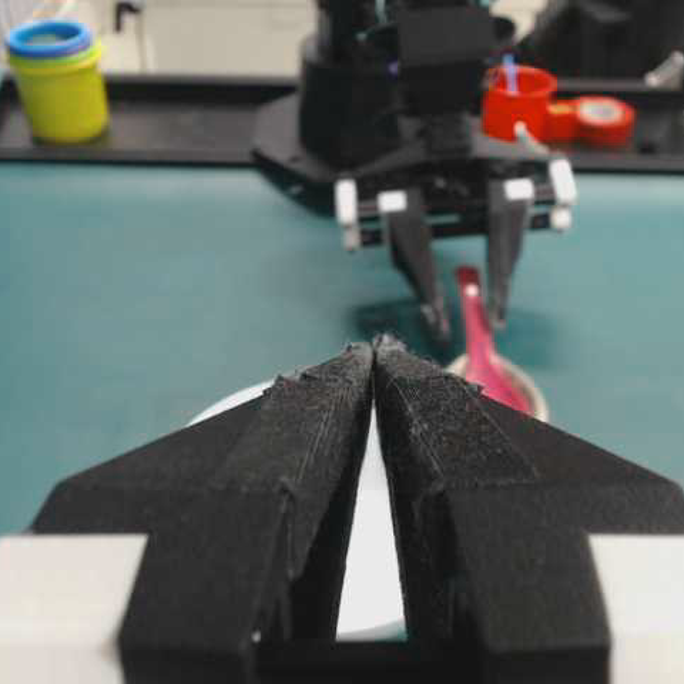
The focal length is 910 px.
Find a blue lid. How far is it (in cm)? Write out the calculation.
Pixel: (22, 46)
Edges: (6, 41), (90, 36)
Span in the image = sqrt((90 - 6)^2 + (41 - 36)^2) = 84 px
Physical span: about 6.2 cm
Distance = focal length * physical span / span in the image = 910 * 6.2 / 84 = 67.2 cm
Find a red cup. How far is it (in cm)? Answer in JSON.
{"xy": [517, 101], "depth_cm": 72.6}
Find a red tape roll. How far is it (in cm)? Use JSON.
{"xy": [603, 123], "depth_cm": 75.0}
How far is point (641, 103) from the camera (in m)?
0.852
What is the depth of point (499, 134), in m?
0.742
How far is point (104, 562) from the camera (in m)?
0.061
